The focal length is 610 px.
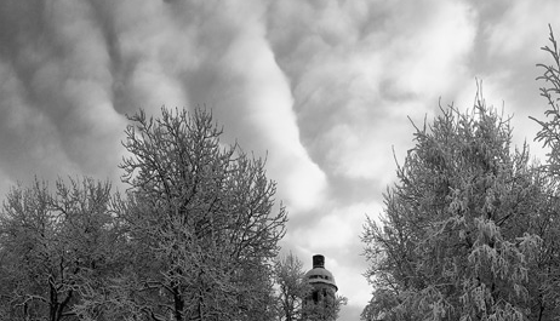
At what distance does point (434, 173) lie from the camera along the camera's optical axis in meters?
13.5

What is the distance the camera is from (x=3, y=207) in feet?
93.6

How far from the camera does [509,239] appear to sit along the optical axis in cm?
1266

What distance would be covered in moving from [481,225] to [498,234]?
409mm

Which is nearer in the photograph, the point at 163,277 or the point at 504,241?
the point at 504,241

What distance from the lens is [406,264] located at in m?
15.1

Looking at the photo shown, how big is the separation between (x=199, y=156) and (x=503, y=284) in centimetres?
1119

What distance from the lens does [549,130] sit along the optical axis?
13.9 m

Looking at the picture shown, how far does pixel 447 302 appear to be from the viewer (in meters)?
12.0

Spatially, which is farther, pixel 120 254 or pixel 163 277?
pixel 120 254

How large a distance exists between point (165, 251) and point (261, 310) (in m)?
4.00

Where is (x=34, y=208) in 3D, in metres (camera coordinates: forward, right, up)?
(24.69, -9.20, -1.94)

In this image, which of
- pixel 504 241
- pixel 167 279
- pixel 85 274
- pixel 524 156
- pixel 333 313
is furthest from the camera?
pixel 333 313

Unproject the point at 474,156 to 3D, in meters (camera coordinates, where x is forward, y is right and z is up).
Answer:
(13.21, 4.32, 0.07)

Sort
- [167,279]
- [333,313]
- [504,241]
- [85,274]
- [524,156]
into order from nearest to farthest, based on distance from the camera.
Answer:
[504,241], [524,156], [167,279], [85,274], [333,313]

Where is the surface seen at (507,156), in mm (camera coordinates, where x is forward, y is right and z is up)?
(13183, 5066, 79)

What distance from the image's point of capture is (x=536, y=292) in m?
12.7

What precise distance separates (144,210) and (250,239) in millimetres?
3398

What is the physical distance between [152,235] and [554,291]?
12.1 metres

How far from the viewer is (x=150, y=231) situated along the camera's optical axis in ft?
62.5

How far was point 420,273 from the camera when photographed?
13.5m

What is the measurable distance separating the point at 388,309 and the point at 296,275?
22.7 metres

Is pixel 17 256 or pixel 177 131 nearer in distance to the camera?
pixel 177 131
